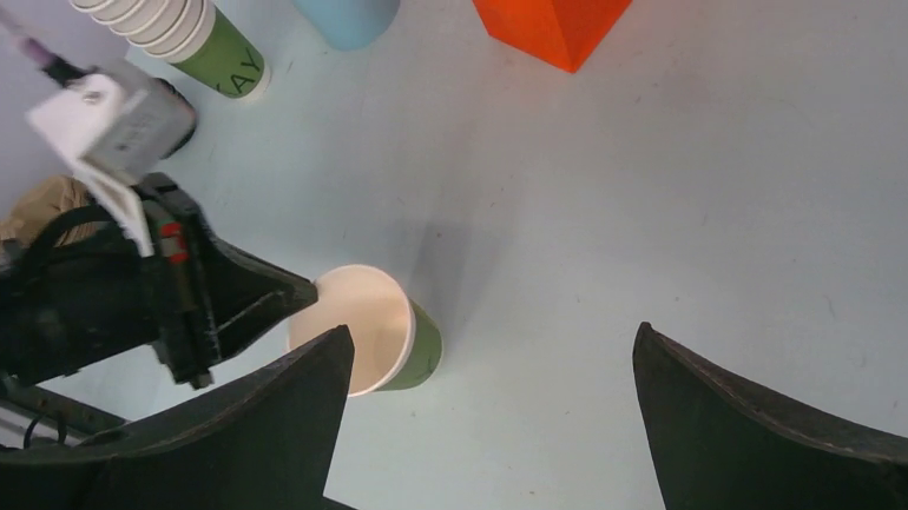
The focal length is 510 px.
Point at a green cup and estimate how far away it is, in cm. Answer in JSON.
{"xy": [215, 55], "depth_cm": 54.0}
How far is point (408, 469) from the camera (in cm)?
42.2
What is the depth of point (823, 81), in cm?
40.0
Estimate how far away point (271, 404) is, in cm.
9.6
